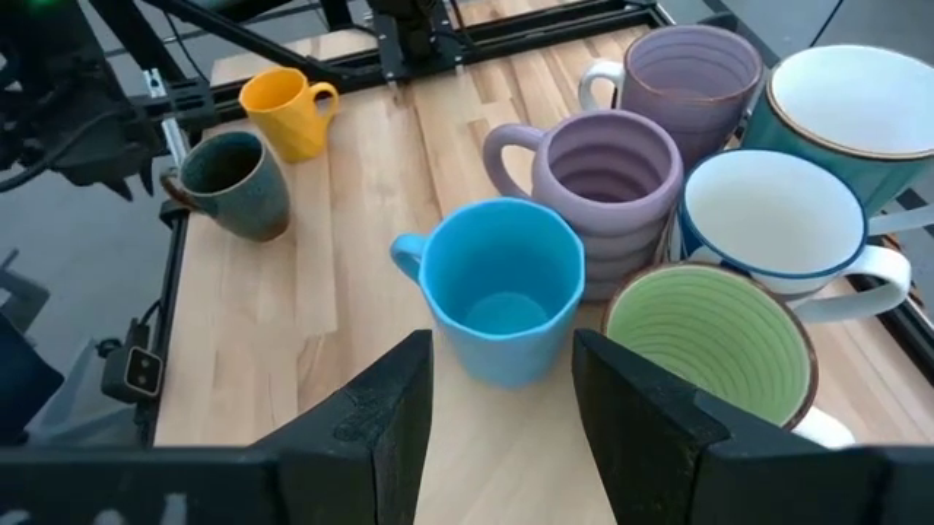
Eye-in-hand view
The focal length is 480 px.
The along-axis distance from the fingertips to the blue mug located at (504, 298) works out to 20.8 centimeters.
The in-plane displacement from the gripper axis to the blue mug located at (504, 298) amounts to 1.8 centimeters to the right and 8.3 centimeters down.
